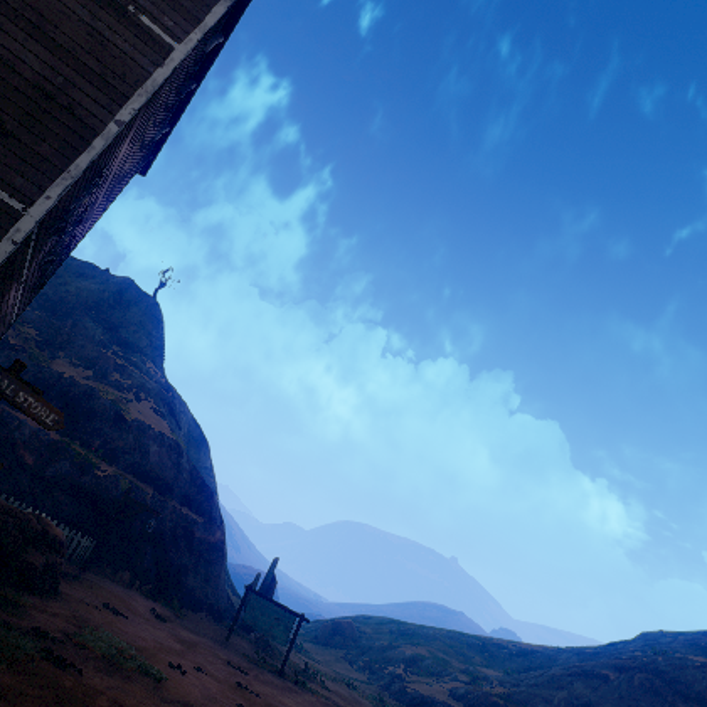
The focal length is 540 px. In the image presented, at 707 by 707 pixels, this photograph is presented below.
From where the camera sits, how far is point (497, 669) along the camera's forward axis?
5304cm

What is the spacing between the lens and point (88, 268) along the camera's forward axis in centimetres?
5100

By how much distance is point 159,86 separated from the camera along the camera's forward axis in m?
8.25

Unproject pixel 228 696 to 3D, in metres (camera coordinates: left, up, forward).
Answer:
(3.04, -7.81, 13.58)

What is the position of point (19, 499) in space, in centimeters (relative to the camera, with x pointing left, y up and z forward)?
(1286, -543, 2033)

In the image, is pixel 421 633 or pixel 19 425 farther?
pixel 421 633

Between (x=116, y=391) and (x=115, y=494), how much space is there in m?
11.3

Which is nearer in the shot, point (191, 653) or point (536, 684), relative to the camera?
point (191, 653)

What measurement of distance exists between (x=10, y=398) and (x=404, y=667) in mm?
46784

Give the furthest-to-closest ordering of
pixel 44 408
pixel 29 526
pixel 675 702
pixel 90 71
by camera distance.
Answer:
1. pixel 675 702
2. pixel 29 526
3. pixel 90 71
4. pixel 44 408

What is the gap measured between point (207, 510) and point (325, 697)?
11399 millimetres

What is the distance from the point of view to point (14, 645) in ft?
26.5

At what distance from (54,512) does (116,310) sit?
31409mm

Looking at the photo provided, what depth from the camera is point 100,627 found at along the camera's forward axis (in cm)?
1306

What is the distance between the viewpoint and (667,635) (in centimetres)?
5921

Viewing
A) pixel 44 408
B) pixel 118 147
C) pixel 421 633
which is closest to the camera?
pixel 44 408

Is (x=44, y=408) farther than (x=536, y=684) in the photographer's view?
No

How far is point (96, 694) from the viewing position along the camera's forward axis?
8545 millimetres

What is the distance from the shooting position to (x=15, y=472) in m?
20.9

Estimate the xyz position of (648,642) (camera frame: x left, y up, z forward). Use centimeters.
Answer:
(-2531, -2445, 5441)

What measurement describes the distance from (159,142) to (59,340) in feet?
85.1

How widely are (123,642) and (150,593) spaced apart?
36.6 feet

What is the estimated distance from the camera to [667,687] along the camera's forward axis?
36.3 m
